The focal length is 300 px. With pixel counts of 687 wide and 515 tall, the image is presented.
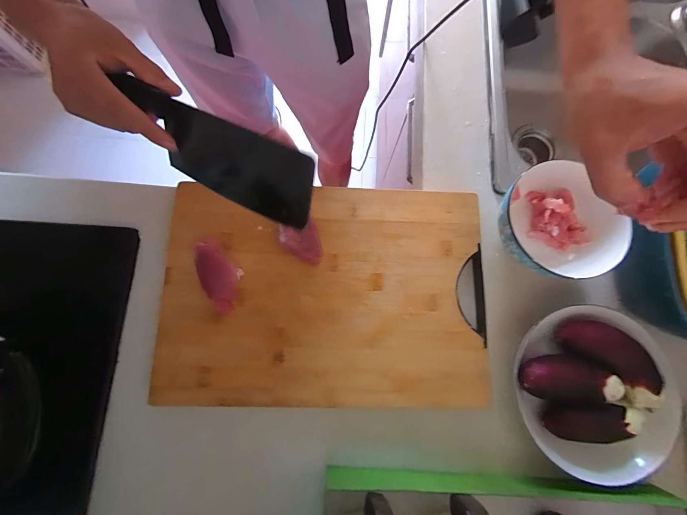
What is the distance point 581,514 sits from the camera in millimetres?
362

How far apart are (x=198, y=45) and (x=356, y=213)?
0.42m

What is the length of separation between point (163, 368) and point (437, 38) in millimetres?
577

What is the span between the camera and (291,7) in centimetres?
44.6

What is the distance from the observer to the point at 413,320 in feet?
1.15

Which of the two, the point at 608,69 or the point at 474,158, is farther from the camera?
the point at 474,158

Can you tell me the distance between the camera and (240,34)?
1.570ft

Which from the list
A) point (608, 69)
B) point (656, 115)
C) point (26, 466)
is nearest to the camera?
point (656, 115)

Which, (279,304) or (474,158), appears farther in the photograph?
(474,158)

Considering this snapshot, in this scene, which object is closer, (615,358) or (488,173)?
(615,358)

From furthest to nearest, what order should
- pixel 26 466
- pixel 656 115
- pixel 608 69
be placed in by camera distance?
pixel 26 466 > pixel 608 69 > pixel 656 115

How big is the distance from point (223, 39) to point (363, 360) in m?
0.55

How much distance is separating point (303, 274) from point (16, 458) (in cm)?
32.6

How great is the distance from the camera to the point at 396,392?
0.33 m

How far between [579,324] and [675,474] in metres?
0.22

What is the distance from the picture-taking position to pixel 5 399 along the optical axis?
0.936ft

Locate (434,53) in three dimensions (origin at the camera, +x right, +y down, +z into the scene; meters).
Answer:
(0.134, -0.303, 0.443)

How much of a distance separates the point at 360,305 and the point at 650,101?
0.29m

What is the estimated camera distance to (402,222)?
14.54 inches

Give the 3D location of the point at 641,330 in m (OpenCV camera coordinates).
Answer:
(0.336, 0.083, 0.336)

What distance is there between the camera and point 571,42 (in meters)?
0.23

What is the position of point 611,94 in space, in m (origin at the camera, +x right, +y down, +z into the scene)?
(0.180, -0.109, 0.200)

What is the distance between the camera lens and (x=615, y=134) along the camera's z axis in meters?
0.20
